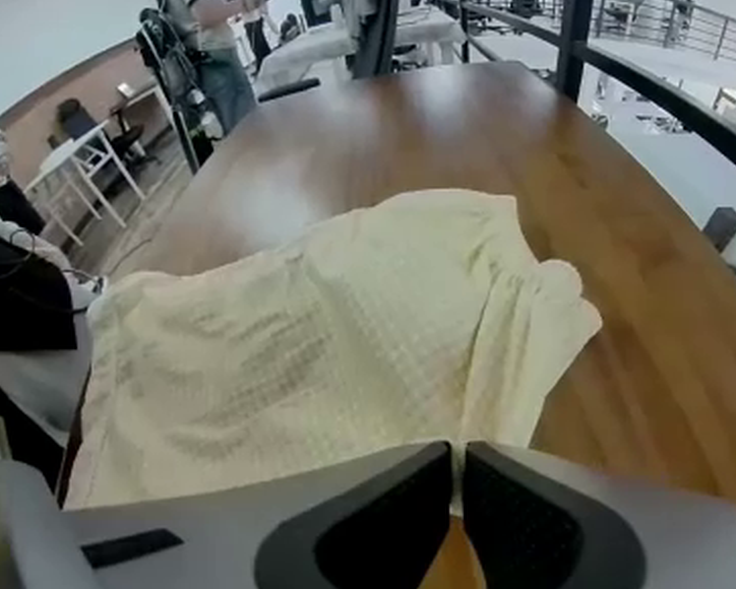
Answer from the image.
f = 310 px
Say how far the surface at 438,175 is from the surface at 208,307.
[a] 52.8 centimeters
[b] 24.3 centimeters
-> b
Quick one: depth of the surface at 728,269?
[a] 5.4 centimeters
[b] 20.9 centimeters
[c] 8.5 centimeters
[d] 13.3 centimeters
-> d
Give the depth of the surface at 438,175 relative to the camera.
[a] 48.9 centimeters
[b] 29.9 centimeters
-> b
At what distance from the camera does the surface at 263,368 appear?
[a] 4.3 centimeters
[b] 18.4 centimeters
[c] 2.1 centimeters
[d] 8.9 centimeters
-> b
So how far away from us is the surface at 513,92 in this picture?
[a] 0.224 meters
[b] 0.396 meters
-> b
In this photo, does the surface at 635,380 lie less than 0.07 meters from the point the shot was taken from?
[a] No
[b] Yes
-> a
